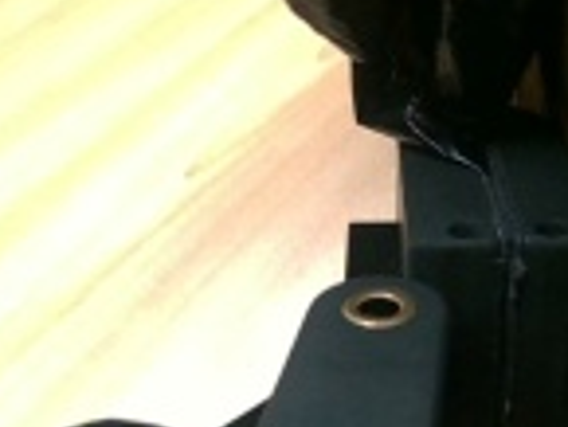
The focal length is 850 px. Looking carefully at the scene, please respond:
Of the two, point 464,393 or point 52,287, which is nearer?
point 464,393

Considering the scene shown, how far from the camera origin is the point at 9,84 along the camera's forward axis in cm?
34.4

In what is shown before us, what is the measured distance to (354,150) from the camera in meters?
0.301

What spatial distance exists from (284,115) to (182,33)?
0.068m

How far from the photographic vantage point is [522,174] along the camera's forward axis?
0.097m

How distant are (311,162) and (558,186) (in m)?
0.207

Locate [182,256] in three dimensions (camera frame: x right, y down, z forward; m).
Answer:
(-0.031, 0.013, 0.276)

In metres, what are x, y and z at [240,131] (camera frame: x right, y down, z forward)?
(-0.014, -0.030, 0.313)

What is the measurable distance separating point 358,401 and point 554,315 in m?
0.029

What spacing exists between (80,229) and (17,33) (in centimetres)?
11.9

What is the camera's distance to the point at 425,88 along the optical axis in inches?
4.64

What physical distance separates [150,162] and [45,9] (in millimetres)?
111

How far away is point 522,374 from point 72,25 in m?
0.316

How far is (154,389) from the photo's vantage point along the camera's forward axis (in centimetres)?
24.4

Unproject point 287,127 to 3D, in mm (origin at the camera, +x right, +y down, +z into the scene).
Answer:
(3, -31, 312)

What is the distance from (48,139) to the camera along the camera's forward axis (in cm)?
32.1

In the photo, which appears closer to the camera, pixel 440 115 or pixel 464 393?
pixel 464 393

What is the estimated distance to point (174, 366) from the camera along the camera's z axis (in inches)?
9.79

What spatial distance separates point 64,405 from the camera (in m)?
0.245

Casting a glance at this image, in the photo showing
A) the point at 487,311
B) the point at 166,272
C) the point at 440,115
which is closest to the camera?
the point at 487,311

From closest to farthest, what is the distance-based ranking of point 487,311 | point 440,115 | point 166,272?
1. point 487,311
2. point 440,115
3. point 166,272

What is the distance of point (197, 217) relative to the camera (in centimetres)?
28.6
